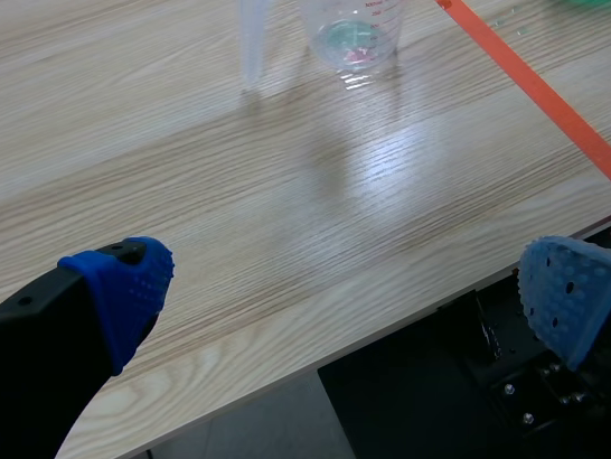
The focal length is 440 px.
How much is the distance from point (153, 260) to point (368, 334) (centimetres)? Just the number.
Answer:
17.9
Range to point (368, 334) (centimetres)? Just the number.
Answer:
25.5
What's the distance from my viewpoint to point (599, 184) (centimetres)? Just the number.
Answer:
29.0
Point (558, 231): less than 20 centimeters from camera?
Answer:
no
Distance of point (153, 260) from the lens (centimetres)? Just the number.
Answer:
10.0
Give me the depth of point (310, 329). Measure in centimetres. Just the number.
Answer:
25.9
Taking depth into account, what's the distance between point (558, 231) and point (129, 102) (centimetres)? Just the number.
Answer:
33.0
